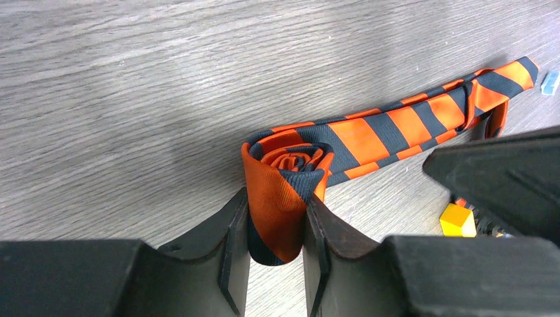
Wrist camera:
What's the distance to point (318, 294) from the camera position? About 2.7 inches.
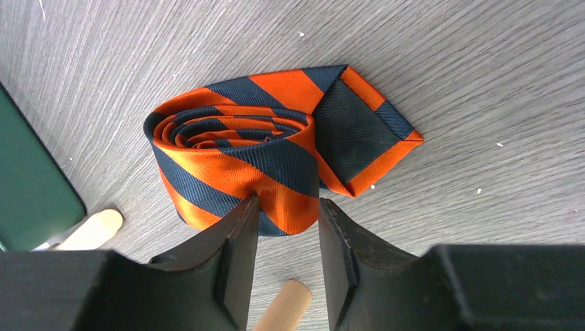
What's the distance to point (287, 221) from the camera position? About 5.5 inches.
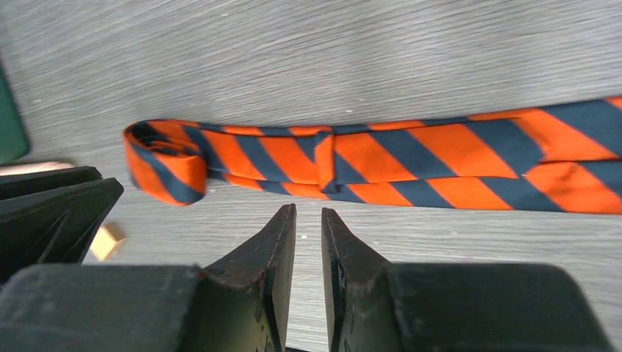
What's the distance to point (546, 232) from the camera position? About 7.8 inches.
